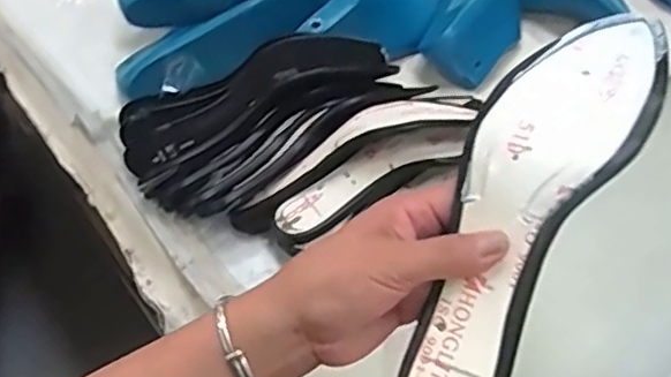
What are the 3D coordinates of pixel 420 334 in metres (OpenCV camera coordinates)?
(0.043, 0.074, 0.351)

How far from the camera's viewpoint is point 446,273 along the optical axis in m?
0.343

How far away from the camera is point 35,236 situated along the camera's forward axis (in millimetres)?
1726

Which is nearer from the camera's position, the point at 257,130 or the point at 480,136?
the point at 480,136

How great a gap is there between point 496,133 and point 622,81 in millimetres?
71

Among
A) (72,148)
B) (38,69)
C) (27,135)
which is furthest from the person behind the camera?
(27,135)

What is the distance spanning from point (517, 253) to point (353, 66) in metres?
0.400

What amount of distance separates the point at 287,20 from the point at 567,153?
0.505 metres

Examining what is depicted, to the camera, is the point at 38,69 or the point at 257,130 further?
the point at 38,69

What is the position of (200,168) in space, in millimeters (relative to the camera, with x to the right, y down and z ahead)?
(-129, -19, 667)

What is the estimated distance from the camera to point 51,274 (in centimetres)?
175.9

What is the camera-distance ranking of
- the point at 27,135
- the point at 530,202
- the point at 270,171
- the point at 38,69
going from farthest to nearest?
the point at 27,135, the point at 38,69, the point at 270,171, the point at 530,202

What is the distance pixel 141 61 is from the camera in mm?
761

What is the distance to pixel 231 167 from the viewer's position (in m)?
0.673

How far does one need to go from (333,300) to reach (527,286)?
95 mm

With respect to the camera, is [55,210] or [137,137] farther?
[55,210]

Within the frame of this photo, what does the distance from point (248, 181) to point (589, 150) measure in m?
0.383

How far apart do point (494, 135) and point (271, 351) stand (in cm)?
15.8

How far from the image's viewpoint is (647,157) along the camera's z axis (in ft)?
2.144

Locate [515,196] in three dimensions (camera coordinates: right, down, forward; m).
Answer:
(0.089, 0.004, 0.343)

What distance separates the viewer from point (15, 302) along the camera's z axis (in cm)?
167.2

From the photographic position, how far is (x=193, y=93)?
2.358ft

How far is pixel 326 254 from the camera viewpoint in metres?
0.353
